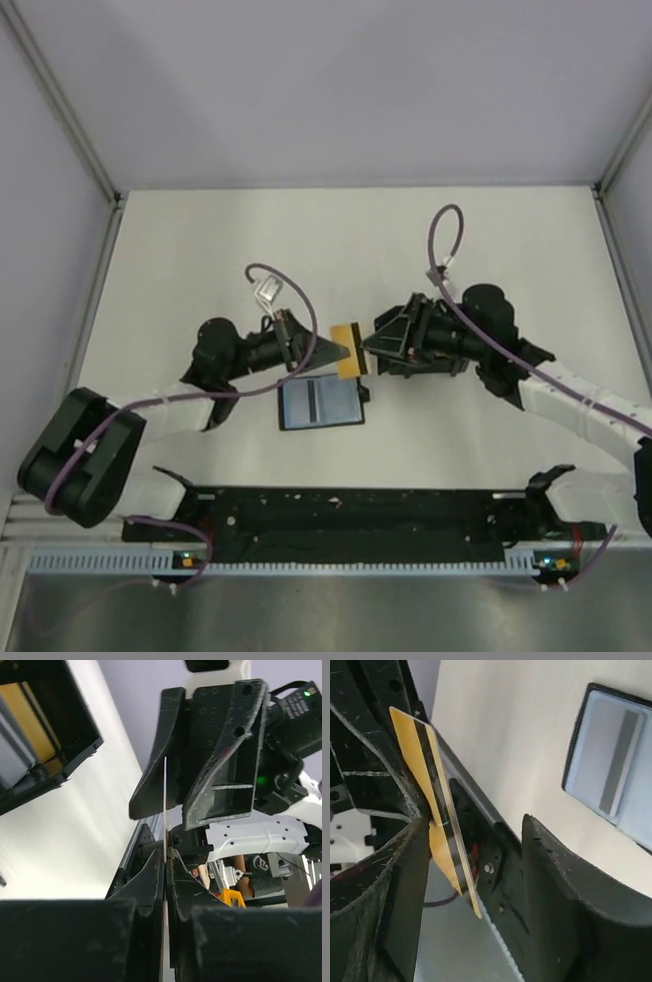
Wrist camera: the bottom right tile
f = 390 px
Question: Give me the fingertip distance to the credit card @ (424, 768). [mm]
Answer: about 32mm

